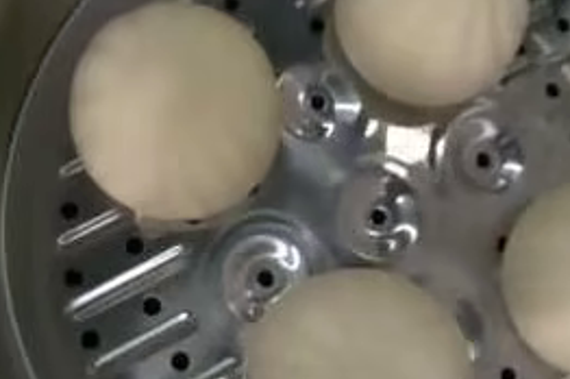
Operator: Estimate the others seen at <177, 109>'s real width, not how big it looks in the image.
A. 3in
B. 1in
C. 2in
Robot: A. 3in
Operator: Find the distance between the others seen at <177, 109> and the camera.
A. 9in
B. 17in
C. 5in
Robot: A. 9in
